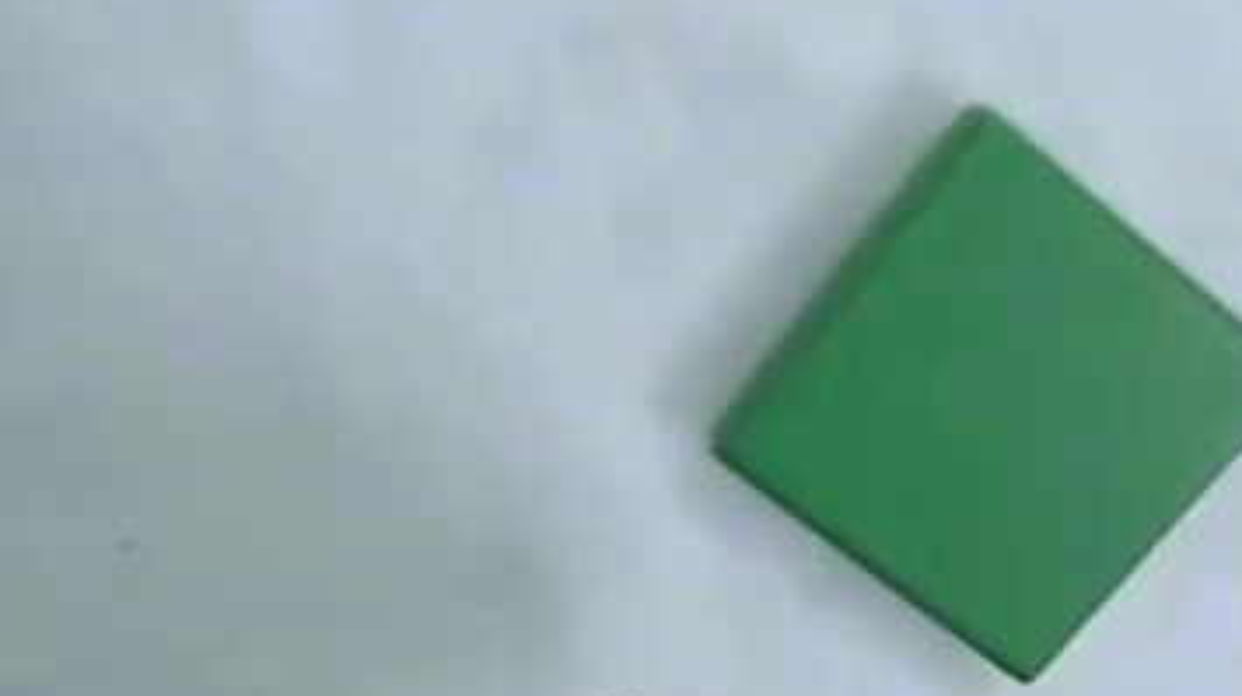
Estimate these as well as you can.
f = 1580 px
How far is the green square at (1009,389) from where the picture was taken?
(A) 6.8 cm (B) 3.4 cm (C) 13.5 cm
(C)
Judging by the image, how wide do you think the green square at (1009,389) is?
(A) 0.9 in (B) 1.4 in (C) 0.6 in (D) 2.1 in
(B)
